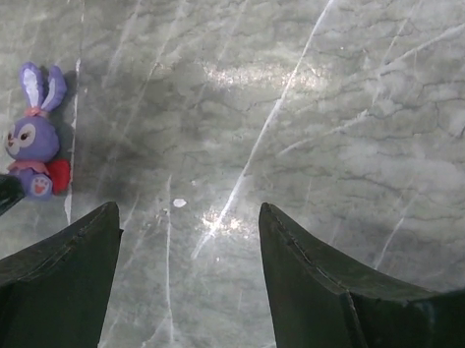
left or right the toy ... Left
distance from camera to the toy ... 9 inches
